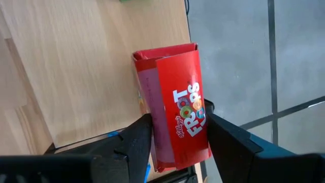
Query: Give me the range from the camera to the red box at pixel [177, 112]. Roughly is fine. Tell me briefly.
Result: Looking through the camera, the red box at pixel [177, 112] is about 9 cm away.
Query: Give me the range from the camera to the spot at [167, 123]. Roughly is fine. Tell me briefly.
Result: Looking through the camera, the spot at [167, 123] is about 9 cm away.
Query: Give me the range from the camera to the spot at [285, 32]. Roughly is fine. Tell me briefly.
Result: Looking through the camera, the spot at [285, 32] is about 158 cm away.
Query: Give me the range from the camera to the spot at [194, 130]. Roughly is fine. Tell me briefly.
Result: Looking through the camera, the spot at [194, 130] is about 10 cm away.
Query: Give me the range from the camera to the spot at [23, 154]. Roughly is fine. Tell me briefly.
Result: Looking through the camera, the spot at [23, 154] is about 32 cm away.
